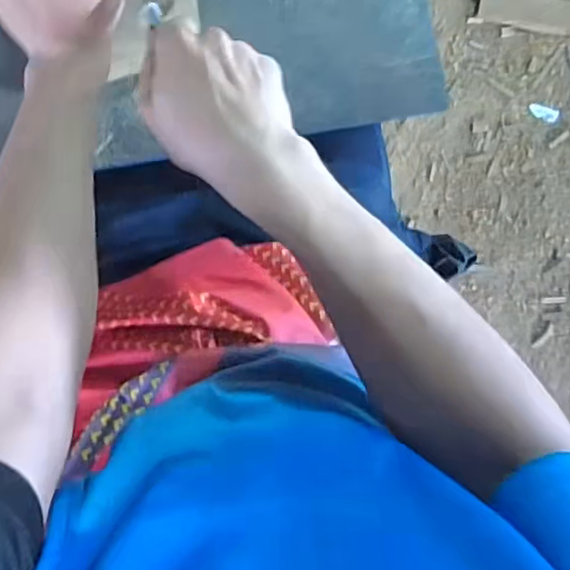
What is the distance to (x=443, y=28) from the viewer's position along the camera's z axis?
131.7 cm

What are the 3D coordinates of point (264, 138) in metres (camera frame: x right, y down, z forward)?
(-0.013, -0.084, 0.319)

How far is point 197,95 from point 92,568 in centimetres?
24.7

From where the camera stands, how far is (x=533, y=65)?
136.8 centimetres

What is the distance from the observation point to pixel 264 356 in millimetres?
408

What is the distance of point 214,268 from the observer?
474 millimetres

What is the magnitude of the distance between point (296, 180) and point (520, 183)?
117.3 cm

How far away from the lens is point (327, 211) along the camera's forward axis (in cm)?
32.1

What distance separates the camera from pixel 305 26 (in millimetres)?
479

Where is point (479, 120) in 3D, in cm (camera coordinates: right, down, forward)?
(43.2, -38.5, 133.2)

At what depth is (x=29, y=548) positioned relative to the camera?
26.2 centimetres

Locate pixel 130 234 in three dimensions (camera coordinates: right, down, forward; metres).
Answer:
(-0.139, -0.048, 0.494)

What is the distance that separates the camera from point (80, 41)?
0.356 m

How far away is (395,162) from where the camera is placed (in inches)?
50.99
